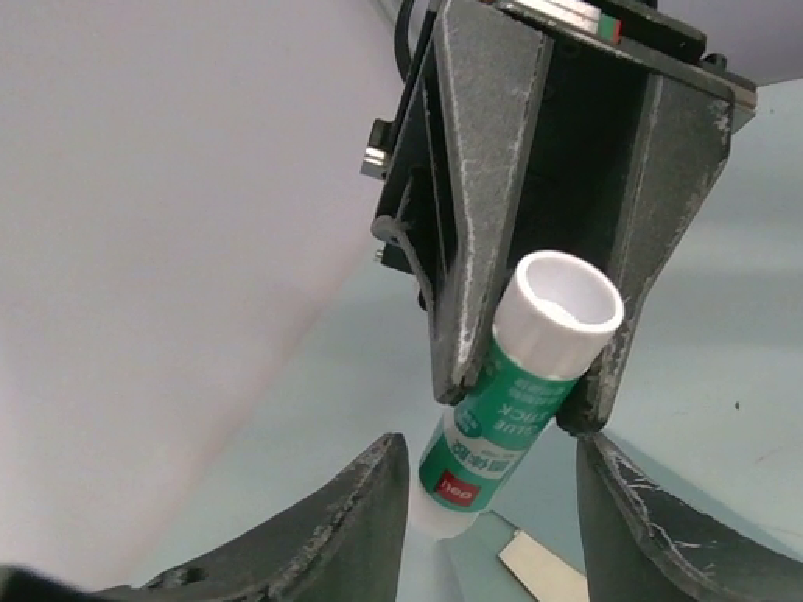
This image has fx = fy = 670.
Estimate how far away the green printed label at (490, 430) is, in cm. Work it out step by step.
True size: about 1.6 cm
Endpoints: (456, 407), (523, 452)
Size in the image = sqrt((523 - 456)^2 + (452 - 407)^2) = 81 px
Distance from the camera = focal length * true size / size in the image = 670 * 1.6 / 81 = 13.2 cm
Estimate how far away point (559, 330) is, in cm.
11.2
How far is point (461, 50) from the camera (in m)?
0.137
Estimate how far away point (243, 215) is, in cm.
72.3
